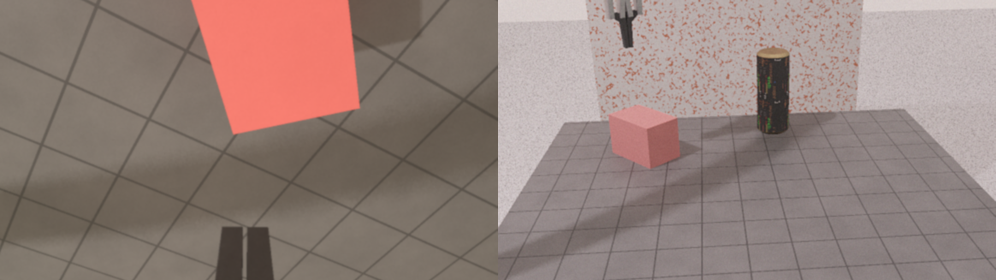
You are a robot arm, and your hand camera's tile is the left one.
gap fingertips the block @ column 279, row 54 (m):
0.108
